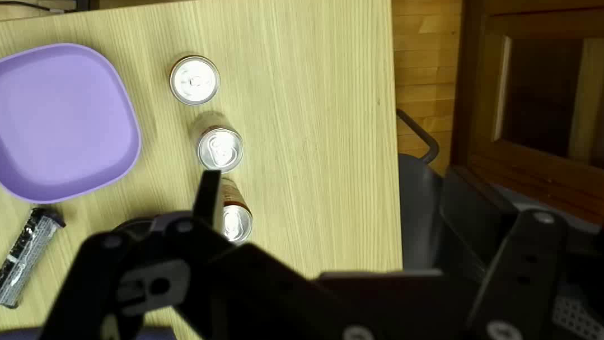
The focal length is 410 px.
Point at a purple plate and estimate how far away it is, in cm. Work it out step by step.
Pixel: (54, 120)
Endpoints: (23, 51), (81, 195)
Size in the image = √((81 - 23)² + (195 - 51)²) = 155 px
Actual size ≈ 18.7 cm
Distance = focal length × actual size / size in the image = 410 × 18.7 / 155 = 49.5 cm
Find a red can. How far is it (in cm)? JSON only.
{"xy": [237, 223], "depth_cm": 49.7}
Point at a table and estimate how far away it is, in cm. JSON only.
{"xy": [319, 125], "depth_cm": 60.6}
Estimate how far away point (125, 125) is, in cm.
54.0
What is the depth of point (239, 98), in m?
0.57
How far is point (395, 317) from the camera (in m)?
0.08
